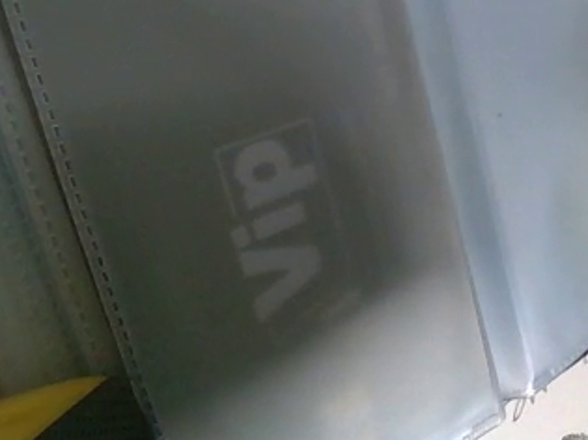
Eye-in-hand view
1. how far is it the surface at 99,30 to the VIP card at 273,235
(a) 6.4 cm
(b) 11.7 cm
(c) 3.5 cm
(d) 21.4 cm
c
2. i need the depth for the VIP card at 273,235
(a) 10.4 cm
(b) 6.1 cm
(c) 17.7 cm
a
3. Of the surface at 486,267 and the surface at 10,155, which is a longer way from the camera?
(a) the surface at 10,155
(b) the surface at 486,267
b
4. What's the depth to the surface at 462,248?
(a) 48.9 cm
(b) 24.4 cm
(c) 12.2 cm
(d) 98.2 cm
c
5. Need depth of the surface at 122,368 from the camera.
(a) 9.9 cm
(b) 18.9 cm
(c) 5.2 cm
a
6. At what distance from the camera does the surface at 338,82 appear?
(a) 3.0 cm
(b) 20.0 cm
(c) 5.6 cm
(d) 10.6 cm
d
